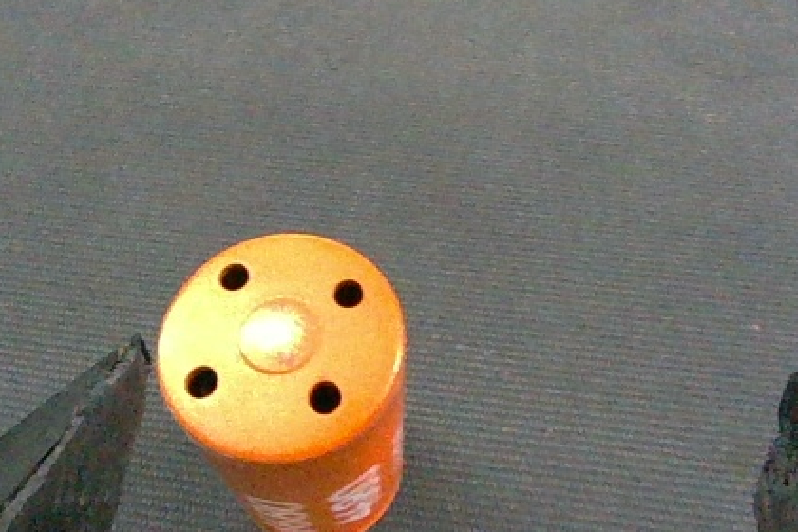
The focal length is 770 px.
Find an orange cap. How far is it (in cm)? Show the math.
Pixel: (282, 344)
Edges: (162, 390), (403, 390)
Span in pixels = 403 - 162 = 241 px
True span ≈ 4.3 cm
Distance from the camera = focal length · true span / span in pixels = 770 · 4.3 / 241 = 13.7 cm
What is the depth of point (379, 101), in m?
0.287
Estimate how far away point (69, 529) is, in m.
0.082
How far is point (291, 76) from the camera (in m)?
0.296
